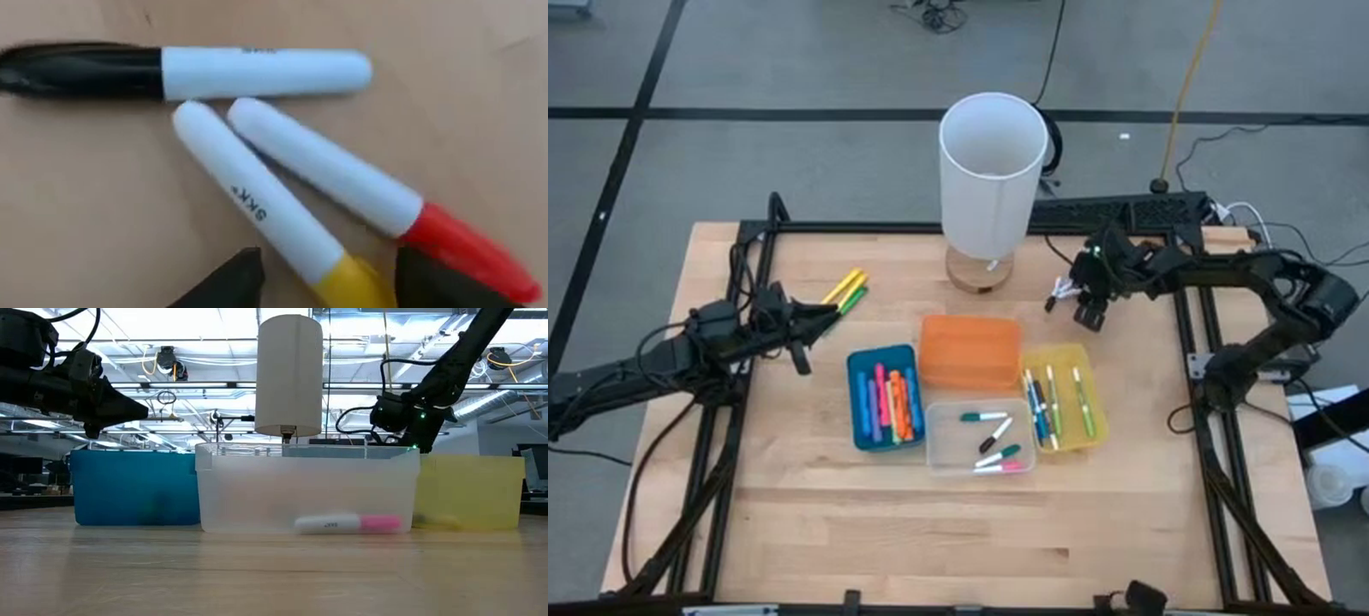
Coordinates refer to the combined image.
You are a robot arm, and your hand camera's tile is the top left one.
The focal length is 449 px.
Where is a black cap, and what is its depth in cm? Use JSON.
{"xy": [77, 72], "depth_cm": 9.7}
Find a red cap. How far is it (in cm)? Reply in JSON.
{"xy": [465, 250], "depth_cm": 10.6}
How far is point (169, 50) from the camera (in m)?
0.100
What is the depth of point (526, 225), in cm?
12.1
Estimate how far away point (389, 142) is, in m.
0.117
